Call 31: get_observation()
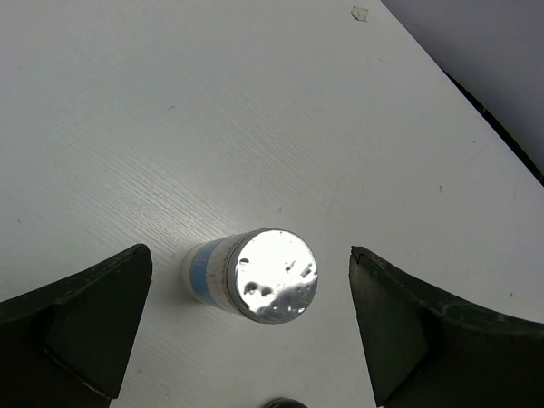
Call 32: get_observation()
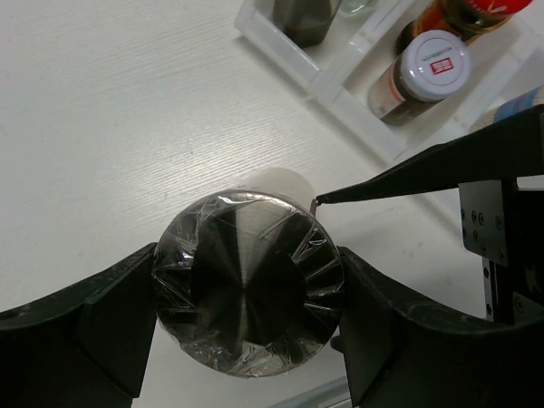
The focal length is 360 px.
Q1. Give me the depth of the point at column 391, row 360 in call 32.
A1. The depth is 8.3 cm.

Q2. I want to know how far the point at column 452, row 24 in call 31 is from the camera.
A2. Estimated at 51.8 cm.

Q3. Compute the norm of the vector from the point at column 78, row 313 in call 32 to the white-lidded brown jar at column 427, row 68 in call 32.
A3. roughly 33.9 cm

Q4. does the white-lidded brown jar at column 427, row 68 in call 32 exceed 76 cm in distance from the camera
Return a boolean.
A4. False

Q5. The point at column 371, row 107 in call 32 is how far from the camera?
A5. Roughly 41.3 cm.

